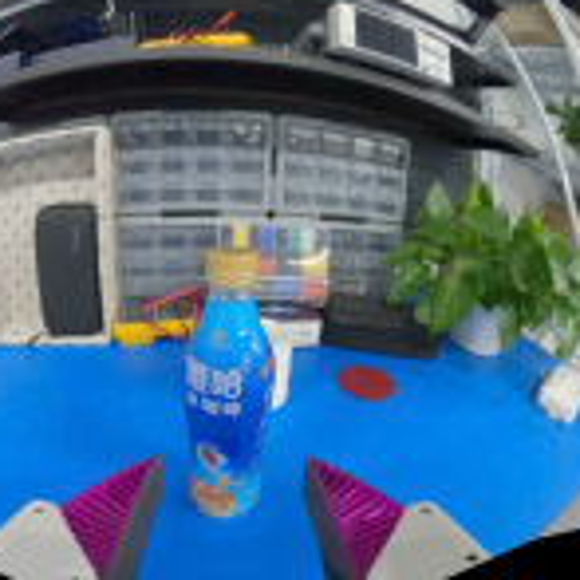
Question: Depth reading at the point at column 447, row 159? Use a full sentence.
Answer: From where the picture was taken, the point at column 447, row 159 is about 872 millimetres away.

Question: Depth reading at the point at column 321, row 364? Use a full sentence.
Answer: From where the picture was taken, the point at column 321, row 364 is about 516 millimetres away.

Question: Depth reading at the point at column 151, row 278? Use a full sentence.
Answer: From where the picture was taken, the point at column 151, row 278 is about 582 millimetres away.

